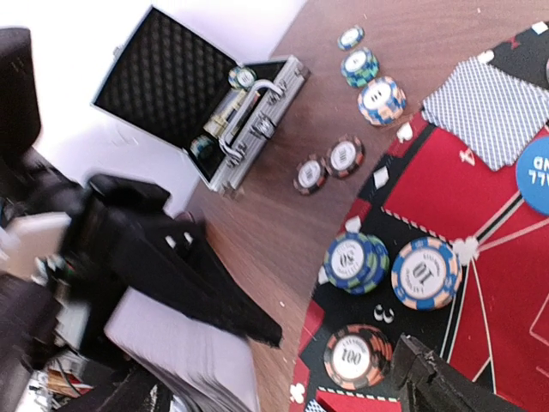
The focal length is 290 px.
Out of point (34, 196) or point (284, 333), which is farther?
point (284, 333)

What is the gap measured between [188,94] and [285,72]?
0.23 metres

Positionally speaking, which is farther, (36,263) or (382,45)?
(382,45)

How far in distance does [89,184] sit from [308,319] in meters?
0.17

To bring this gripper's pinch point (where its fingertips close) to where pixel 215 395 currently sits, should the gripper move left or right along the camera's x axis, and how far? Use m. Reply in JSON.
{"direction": "left", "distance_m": 0.020}

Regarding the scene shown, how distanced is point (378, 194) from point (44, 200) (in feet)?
0.69

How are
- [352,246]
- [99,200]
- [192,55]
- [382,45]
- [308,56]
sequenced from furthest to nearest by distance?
1. [192,55]
2. [308,56]
3. [382,45]
4. [352,246]
5. [99,200]

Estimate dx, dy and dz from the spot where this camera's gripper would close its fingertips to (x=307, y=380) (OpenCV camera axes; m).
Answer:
(0.019, 0.073, 0.091)

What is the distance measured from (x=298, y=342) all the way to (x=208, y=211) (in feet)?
0.85

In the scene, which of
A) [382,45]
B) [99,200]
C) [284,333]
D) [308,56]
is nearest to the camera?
[99,200]

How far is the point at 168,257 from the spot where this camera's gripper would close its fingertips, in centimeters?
5.5

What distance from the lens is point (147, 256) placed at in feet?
0.32

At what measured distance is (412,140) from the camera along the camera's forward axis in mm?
200

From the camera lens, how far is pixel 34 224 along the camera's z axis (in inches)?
3.19

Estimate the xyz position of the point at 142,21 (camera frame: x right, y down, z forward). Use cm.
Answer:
(-22.8, -30.4, 38.6)

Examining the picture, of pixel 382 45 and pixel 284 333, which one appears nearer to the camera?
pixel 284 333

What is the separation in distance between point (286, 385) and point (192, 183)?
0.46 m

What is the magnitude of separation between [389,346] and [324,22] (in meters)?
0.45

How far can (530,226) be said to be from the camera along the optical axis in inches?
4.55

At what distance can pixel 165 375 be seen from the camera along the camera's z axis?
0.224 feet

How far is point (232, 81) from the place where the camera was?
487mm

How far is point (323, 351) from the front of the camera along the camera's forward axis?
0.18m

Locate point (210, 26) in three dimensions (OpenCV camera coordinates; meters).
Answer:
(-0.134, -0.348, 0.489)

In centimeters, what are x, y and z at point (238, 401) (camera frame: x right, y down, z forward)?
(-1.2, 5.9, 7.2)

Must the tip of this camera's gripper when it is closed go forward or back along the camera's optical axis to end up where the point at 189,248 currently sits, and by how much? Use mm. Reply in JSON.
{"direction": "forward", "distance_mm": 45}

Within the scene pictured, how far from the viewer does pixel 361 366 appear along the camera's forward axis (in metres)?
0.15

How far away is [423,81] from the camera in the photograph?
0.699 feet
